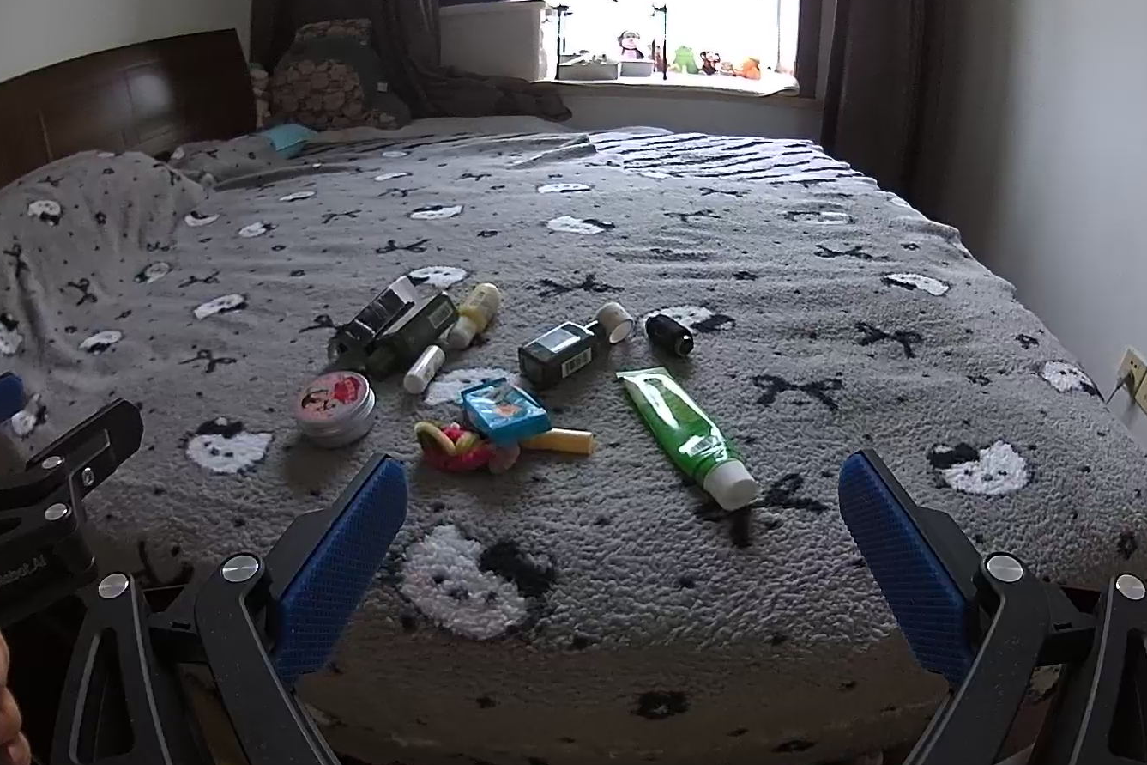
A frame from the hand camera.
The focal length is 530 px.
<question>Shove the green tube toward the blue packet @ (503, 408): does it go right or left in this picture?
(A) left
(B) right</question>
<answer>A</answer>
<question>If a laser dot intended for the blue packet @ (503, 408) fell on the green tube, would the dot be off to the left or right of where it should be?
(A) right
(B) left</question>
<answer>A</answer>
